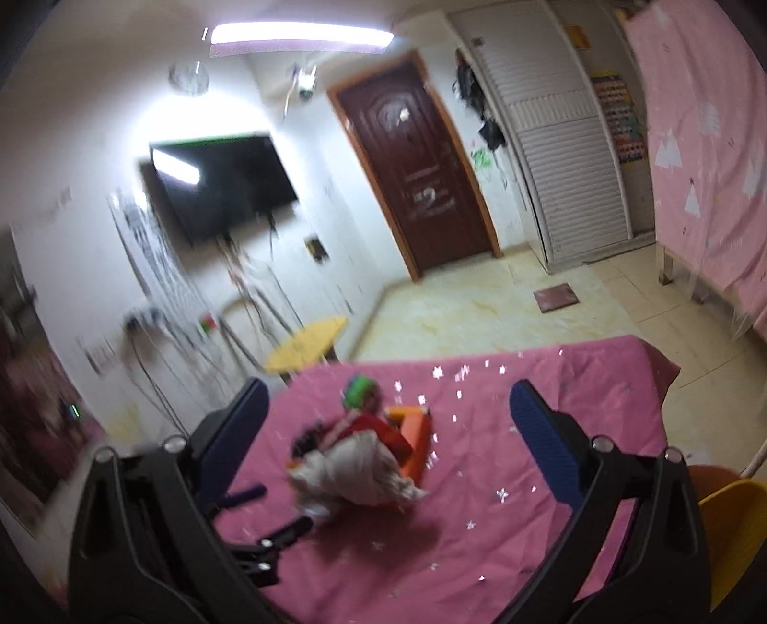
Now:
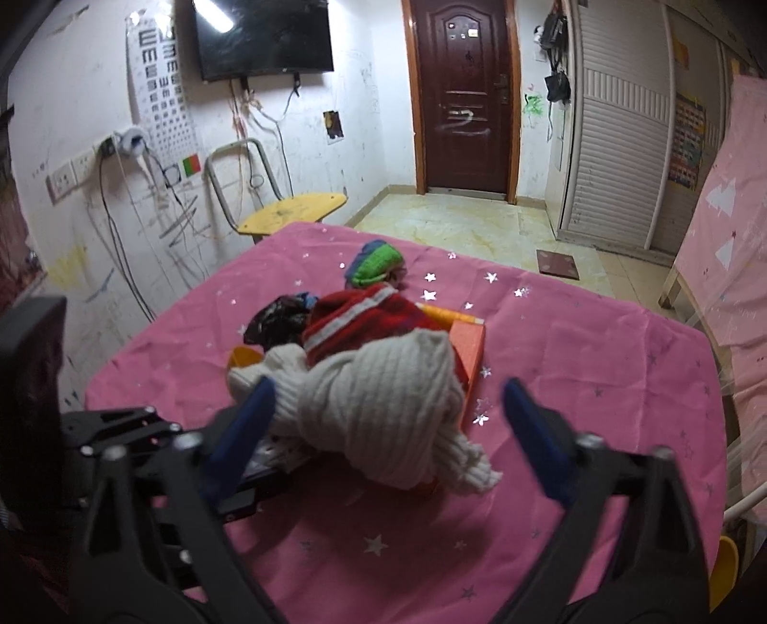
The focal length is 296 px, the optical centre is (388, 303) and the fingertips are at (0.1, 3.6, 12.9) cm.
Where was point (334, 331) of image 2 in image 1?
[330, 441]
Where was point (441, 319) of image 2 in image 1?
[397, 415]
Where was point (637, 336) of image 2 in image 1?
[551, 373]
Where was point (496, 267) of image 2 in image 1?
[442, 362]
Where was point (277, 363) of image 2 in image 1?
[306, 463]
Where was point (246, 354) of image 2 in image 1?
[293, 464]
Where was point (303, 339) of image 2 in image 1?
[317, 449]
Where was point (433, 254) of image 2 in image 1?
[398, 368]
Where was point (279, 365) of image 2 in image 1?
[307, 464]
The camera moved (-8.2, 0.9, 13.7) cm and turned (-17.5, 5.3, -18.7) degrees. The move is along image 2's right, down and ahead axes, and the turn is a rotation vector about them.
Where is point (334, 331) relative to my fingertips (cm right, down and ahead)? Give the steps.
Same point in image 1: (330, 441)
Lens distortion: too large to triangulate
Estimated depth: about 14.9 cm
Right of the camera = (x - centre x) * depth / focal length = (334 - 388) * 14.9 / 296 = -2.7 cm
Down from the camera = (y - centre y) * depth / focal length = (331 - 303) * 14.9 / 296 = 1.4 cm
From the fingertips = (right, down, depth) - fingertips = (-2.7, 1.4, 14.9) - (0.1, 3.6, 12.9) = (-2.8, -2.2, 2.0) cm
If I closed now, would that point be between the fingertips? no
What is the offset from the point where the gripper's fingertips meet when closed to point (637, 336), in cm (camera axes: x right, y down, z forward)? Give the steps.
Same point in image 1: (551, 373)
Lens distortion: too large to triangulate
Estimated depth: about 19.4 cm
Right of the camera: about 22.4 cm
Down from the camera: about 2.9 cm
From the fingertips = (right, down, depth) - fingertips = (22.4, 2.9, 19.4) - (0.1, 3.6, 12.9) = (22.3, -0.7, 6.5) cm
If I closed now, would that point be between the fingertips? no
